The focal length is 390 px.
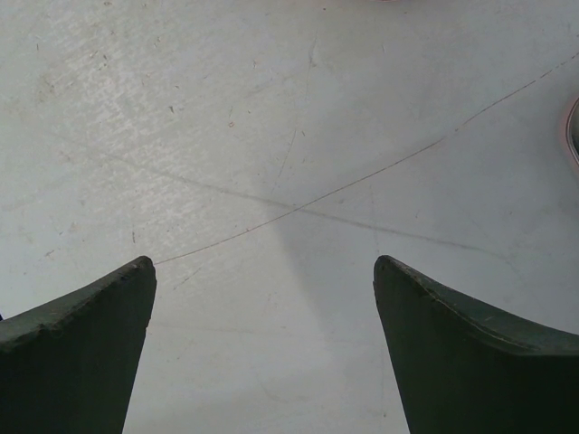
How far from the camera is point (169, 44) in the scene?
193 mm

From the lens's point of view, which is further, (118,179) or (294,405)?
(294,405)

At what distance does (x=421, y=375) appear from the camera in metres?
0.107

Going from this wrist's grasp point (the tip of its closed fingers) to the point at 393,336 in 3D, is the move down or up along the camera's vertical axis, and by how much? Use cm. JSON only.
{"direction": "down", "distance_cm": 2.1}

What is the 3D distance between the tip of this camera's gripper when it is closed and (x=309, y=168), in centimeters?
7.0

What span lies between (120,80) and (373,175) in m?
0.140

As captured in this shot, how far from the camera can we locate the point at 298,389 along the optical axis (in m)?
0.231

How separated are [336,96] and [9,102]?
0.181 metres

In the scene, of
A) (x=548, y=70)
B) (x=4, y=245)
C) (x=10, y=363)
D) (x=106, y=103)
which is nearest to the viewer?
(x=10, y=363)

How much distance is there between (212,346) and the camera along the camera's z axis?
230 mm

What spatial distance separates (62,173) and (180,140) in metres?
0.074

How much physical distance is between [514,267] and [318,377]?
0.120 m

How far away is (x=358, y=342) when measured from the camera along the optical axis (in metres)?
0.220

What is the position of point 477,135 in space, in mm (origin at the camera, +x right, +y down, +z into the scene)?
(88, -39, 189)

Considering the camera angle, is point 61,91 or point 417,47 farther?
point 61,91

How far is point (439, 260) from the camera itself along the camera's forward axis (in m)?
0.205

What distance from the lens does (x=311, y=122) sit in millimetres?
195

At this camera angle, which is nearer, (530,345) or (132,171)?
(530,345)

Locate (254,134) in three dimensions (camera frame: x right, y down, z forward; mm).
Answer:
(-18, -42, 199)

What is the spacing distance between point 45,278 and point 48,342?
18.8 centimetres

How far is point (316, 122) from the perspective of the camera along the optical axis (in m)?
0.195

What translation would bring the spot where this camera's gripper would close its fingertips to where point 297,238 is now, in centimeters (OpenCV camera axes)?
(1.4, -0.7, 6.1)

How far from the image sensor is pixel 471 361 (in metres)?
0.081

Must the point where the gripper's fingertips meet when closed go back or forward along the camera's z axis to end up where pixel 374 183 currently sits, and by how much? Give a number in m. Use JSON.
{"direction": "forward", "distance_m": 0.050}

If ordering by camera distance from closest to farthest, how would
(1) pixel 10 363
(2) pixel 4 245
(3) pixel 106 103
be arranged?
(1) pixel 10 363 < (3) pixel 106 103 < (2) pixel 4 245

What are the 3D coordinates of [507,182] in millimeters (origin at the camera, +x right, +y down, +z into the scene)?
(104, -17, 193)

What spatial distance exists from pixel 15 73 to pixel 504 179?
261 millimetres
